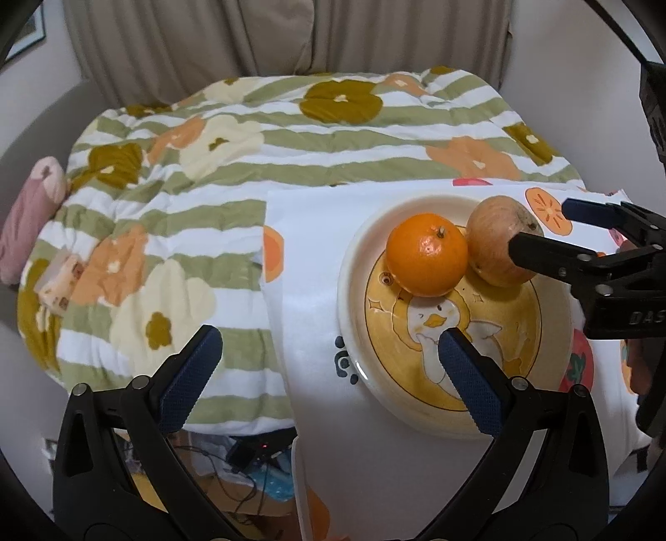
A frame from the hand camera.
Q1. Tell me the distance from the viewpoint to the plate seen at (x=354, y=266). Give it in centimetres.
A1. I'd say 17.4 centimetres.

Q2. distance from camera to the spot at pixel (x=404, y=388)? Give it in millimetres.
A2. Looks like 146 millimetres.

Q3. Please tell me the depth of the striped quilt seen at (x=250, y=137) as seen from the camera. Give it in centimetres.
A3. Roughly 61.4 centimetres from the viewpoint.

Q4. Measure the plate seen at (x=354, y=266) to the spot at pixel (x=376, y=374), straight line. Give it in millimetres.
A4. About 73 millimetres apart.

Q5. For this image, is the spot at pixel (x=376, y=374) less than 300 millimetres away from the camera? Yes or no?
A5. yes

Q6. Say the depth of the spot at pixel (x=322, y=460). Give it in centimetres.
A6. Looks like 12.6 centimetres.

